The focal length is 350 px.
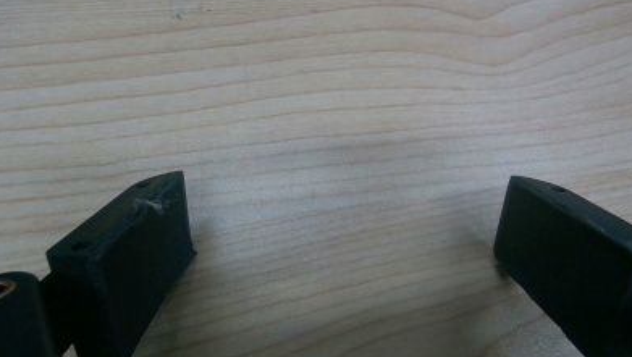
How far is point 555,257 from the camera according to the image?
70mm

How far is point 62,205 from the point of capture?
0.103 m

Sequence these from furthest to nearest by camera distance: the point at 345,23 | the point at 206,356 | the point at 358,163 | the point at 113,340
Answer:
the point at 345,23, the point at 358,163, the point at 206,356, the point at 113,340

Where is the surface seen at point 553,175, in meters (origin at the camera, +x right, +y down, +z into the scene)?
(0.075, -0.001, 0.111)

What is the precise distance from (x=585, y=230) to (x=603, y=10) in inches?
5.27

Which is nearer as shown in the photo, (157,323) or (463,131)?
(157,323)

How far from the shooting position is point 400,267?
97mm

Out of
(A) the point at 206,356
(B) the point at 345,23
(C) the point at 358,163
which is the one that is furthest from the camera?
(B) the point at 345,23

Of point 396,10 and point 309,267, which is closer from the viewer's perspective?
point 309,267

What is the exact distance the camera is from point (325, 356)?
0.087 meters

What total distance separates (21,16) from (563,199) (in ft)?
0.636

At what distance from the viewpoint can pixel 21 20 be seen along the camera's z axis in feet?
0.451

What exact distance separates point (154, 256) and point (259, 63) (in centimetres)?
8.3

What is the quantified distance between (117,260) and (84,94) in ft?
0.291

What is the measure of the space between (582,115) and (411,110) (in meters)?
0.059

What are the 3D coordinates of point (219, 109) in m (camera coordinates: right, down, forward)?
(-0.033, -0.024, 0.120)

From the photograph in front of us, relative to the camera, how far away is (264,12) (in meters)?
0.141

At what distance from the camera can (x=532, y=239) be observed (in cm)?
7.6

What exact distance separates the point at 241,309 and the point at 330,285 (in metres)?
0.024

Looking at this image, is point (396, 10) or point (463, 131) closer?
point (463, 131)

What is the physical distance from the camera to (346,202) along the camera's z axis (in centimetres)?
10.6

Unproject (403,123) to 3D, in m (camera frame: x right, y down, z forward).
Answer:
(0.029, -0.019, 0.119)

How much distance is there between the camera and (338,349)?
88 mm
